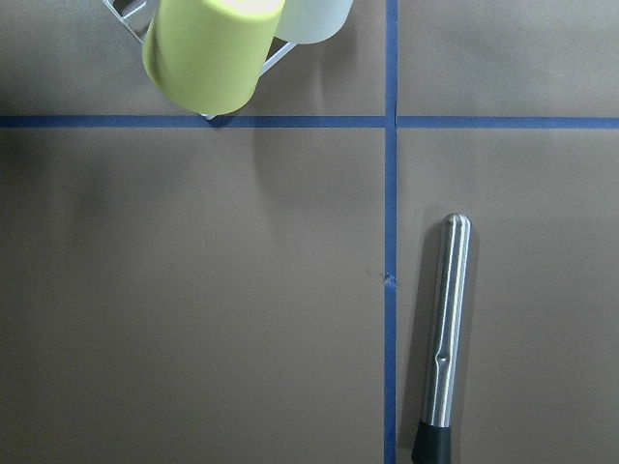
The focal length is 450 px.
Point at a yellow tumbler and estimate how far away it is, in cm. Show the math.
Pixel: (205, 52)
Endpoints: (143, 57), (266, 57)
Apparent size = 266 - 143 = 123 px
True size ≈ 7.4 cm
Depth = focal length · true size / apparent size = 450 · 7.4 / 123 = 27.1 cm
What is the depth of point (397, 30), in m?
0.378
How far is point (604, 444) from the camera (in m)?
0.386
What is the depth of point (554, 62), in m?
0.380
